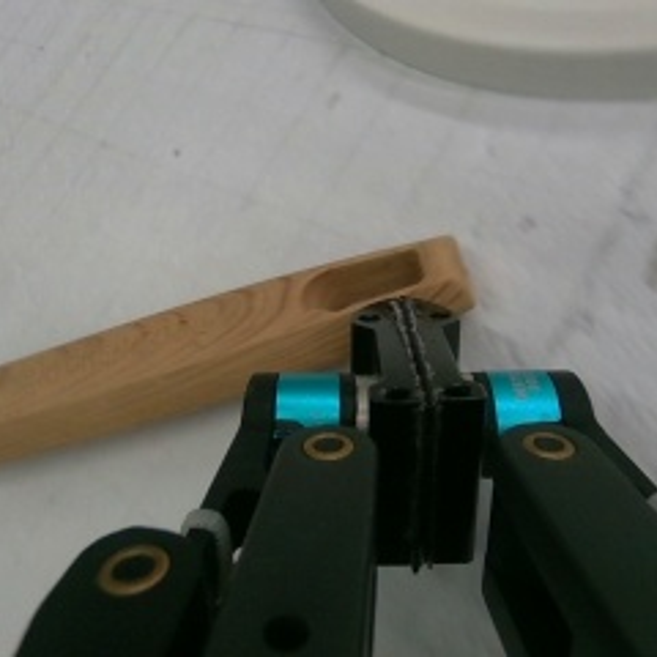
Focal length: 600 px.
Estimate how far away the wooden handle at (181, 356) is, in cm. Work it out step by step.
True span ~ 2.0 cm
Endpoints: (167, 310), (197, 407)
Span in the image = sqrt((197 - 167)**2 + (407 - 310)**2) = 102 px
Depth = focal length * true span / span in the image = 600 * 2.0 / 102 = 11.8 cm
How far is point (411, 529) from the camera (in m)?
0.08
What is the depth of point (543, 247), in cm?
11.2
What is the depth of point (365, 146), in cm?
13.7
